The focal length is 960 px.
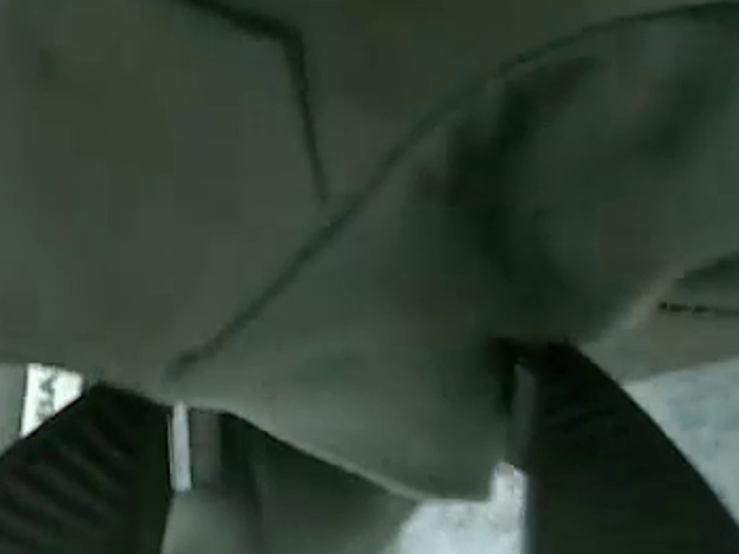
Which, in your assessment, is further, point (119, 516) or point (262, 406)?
point (262, 406)

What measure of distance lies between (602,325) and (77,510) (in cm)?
7.1

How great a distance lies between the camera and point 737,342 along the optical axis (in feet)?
0.473

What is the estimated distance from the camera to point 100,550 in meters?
0.092

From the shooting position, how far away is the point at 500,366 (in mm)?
128

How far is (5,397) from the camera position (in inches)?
4.85

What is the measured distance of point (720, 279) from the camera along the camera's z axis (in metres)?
0.135

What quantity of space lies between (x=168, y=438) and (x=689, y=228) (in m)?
0.069

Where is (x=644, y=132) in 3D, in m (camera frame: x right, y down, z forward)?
(0.034, -0.018, 0.121)

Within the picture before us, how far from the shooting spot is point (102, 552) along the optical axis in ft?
0.301

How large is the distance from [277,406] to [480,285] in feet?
0.100

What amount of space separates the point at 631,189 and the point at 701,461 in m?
0.067

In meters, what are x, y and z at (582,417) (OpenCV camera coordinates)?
(0.023, 0.015, 0.111)

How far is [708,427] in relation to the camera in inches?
6.53

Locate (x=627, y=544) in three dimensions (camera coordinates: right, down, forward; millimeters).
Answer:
(23, 24, 93)

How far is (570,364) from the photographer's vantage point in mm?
121

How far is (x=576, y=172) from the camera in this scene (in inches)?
4.82

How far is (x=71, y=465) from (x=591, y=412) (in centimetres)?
5.7

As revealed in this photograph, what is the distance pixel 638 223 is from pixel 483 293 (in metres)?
0.021
